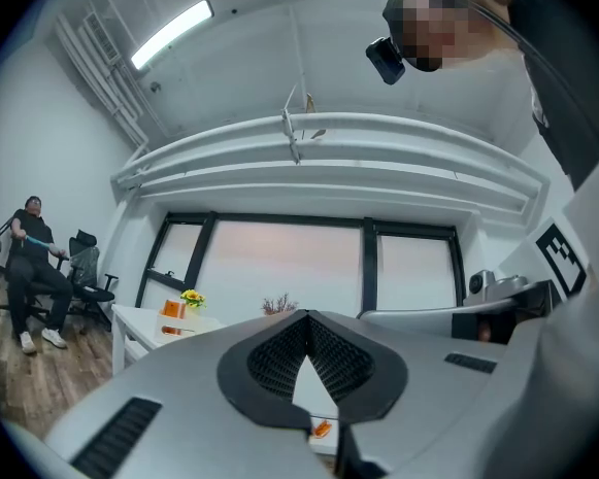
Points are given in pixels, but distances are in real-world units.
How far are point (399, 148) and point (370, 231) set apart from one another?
700 mm

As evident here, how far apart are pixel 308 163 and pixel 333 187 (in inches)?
11.28

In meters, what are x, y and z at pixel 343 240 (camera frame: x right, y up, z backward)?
(0.397, -0.011, -1.361)

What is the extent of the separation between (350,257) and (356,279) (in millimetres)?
200

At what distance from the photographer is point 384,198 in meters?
1.096

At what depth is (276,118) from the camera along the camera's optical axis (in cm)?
84.2

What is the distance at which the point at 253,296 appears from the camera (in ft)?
4.403

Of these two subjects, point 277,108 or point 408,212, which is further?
point 277,108

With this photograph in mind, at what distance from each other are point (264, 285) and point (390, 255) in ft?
3.744

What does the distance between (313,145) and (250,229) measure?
1.033m

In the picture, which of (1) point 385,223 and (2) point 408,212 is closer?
(2) point 408,212

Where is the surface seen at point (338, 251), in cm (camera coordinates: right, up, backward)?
(34.2, -11.0, -133.2)

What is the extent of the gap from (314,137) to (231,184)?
94.8 centimetres

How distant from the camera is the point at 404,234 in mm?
1249

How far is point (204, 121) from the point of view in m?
1.919

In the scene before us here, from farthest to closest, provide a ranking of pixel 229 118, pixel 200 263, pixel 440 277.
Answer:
pixel 229 118
pixel 200 263
pixel 440 277

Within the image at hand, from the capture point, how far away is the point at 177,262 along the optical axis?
64.14 inches

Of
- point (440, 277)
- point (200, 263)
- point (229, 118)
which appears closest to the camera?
point (440, 277)

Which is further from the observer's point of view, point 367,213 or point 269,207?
point 269,207

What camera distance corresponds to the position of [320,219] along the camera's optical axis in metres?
1.452

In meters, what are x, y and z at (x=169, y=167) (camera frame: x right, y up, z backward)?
(-1.415, 0.764, -1.314)

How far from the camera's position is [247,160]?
1.162 m

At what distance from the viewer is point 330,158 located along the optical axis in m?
1.039
